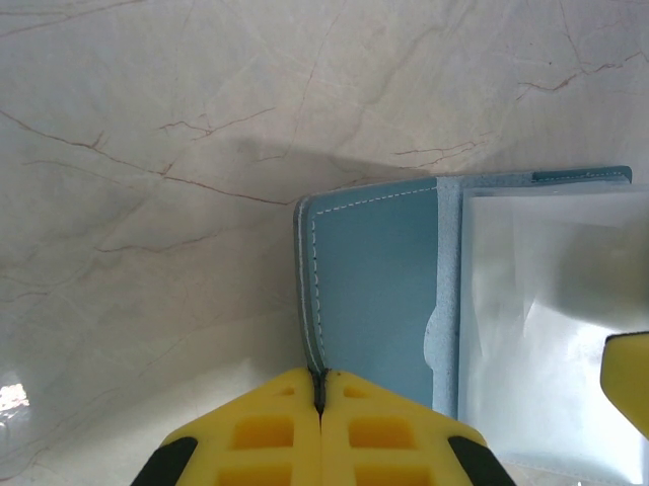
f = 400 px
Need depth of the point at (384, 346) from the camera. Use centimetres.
About 11.7 cm from the camera.
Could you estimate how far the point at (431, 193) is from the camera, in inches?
Roughly 4.7 in from the viewpoint.
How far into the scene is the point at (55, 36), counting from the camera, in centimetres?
Estimated at 7.6 cm.
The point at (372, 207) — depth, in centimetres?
The point at (372, 207) sits about 10.6 cm away.
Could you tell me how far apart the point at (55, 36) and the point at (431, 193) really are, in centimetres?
9.9 cm
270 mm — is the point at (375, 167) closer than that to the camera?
yes
